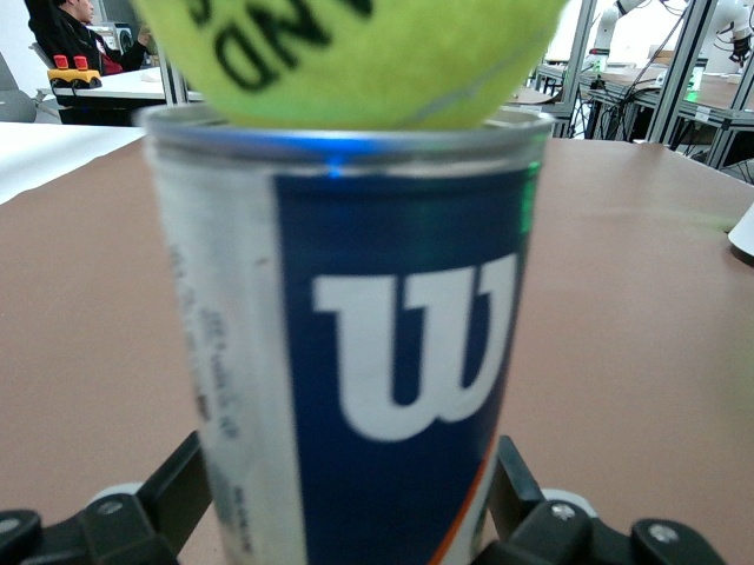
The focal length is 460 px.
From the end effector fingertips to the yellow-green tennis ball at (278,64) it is 0.136 meters.
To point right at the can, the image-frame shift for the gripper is up.
